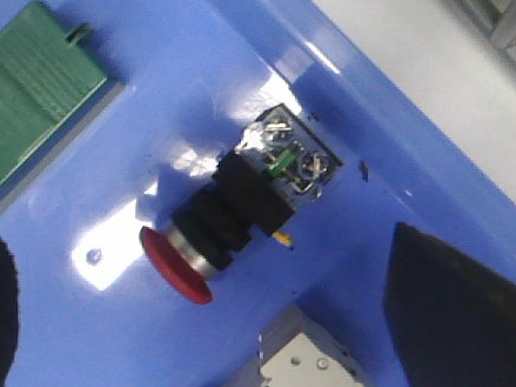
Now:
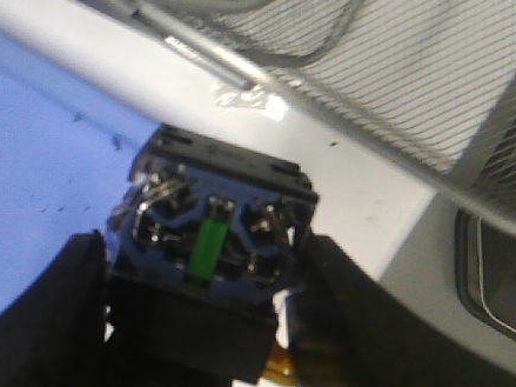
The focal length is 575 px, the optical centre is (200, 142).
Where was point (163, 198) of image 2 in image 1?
moved
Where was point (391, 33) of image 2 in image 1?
out of view
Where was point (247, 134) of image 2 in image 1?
out of view
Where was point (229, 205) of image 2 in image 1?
moved
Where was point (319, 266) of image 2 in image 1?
on the gripper
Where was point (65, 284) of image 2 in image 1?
on the gripper
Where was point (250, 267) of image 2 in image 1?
moved
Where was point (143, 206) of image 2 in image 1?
moved
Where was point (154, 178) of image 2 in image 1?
moved
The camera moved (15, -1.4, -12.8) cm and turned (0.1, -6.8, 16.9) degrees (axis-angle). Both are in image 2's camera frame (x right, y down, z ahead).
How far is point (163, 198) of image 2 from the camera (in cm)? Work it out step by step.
Same point in image 1: it moved, so can't triangulate
Depth by eye ≈ 11.0 cm
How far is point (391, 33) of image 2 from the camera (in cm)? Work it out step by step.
Same point in image 1: out of view, so can't triangulate
Depth by eye ≈ 31.9 cm
